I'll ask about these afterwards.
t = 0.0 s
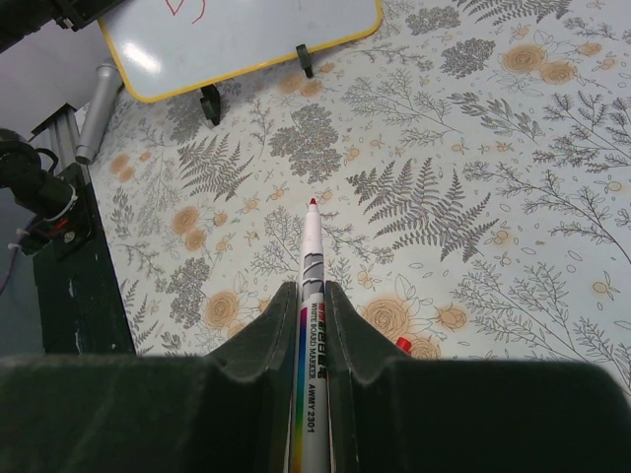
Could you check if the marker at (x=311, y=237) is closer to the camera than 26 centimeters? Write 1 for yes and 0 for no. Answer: 1
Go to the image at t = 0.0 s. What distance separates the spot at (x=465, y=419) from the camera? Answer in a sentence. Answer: The spot at (x=465, y=419) appears at a camera distance of 3.1 centimeters.
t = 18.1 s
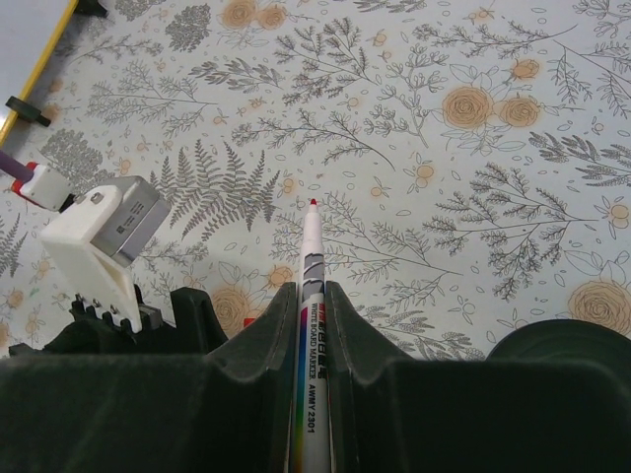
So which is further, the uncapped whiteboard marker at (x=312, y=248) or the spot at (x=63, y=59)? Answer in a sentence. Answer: Of the uncapped whiteboard marker at (x=312, y=248) and the spot at (x=63, y=59), the camera is farther from the spot at (x=63, y=59).
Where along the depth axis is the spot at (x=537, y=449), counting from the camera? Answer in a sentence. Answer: The spot at (x=537, y=449) sits 3.0 centimeters from the camera.
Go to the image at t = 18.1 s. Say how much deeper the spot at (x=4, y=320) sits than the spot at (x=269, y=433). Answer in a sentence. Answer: With the spot at (x=269, y=433) set to zero depth, the spot at (x=4, y=320) sits at 32.4 centimeters.
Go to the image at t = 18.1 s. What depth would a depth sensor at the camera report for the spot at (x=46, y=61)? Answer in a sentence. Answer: Seen from the camera, the spot at (x=46, y=61) lies at a depth of 43.7 centimeters.
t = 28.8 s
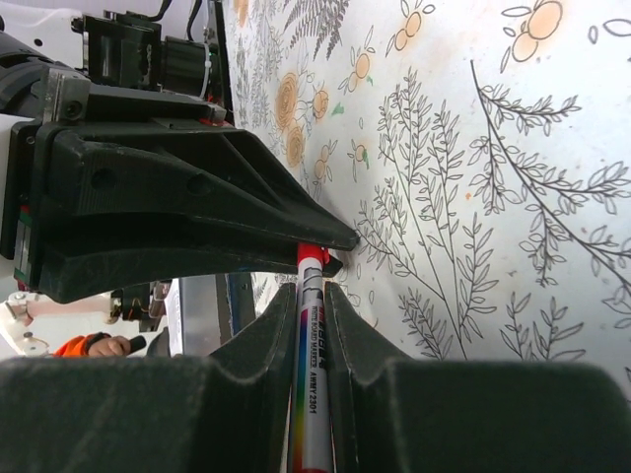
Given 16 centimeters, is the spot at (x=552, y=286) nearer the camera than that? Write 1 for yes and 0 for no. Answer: 1
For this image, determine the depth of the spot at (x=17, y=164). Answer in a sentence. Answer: The range from the camera to the spot at (x=17, y=164) is 11.9 centimeters.
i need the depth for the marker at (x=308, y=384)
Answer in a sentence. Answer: The depth of the marker at (x=308, y=384) is 10.4 centimeters.
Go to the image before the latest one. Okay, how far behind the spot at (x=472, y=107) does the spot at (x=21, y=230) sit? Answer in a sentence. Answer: The additional distance from the camera to the spot at (x=21, y=230), beyond the spot at (x=472, y=107), is 9.2 centimeters.
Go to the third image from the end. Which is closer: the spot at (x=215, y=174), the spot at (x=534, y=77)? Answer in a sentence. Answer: Comparing how far the spot at (x=215, y=174) and the spot at (x=534, y=77) are from the camera, the nearer is the spot at (x=534, y=77).
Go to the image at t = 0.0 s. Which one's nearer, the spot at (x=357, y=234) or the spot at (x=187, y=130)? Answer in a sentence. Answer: From the camera's viewpoint, the closer of the spot at (x=357, y=234) and the spot at (x=187, y=130) is the spot at (x=357, y=234).
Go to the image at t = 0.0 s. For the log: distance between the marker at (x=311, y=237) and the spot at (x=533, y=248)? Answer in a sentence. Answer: Taking depth into account, the marker at (x=311, y=237) and the spot at (x=533, y=248) are 23.2 centimeters apart.
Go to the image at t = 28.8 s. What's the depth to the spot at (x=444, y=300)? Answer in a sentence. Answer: The camera is separated from the spot at (x=444, y=300) by 13.8 centimeters.
